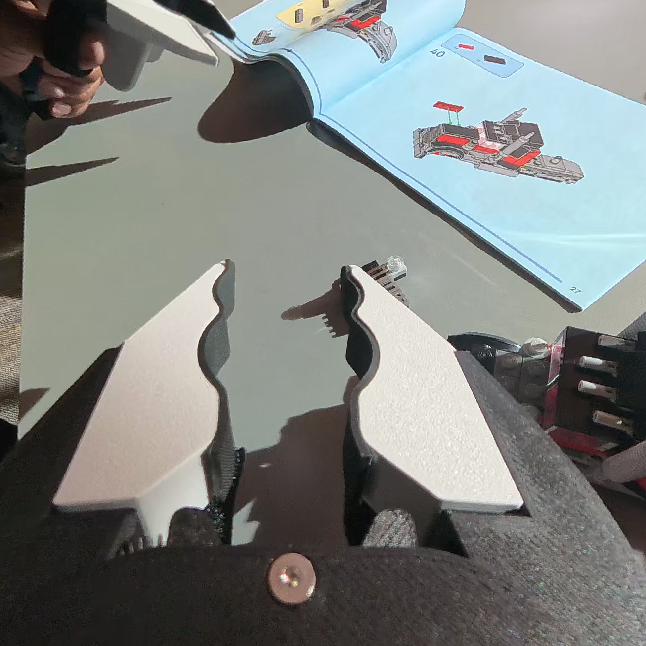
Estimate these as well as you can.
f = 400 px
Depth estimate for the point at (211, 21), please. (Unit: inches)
I'd say 10 inches.
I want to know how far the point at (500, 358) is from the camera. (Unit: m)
Maybe 0.14 metres.
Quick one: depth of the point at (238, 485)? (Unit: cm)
16 centimetres, roughly.
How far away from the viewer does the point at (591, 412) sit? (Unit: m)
0.12 metres or so.
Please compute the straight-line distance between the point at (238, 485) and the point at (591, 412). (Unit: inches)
My estimate is 5 inches.
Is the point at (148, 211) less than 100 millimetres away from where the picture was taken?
No.
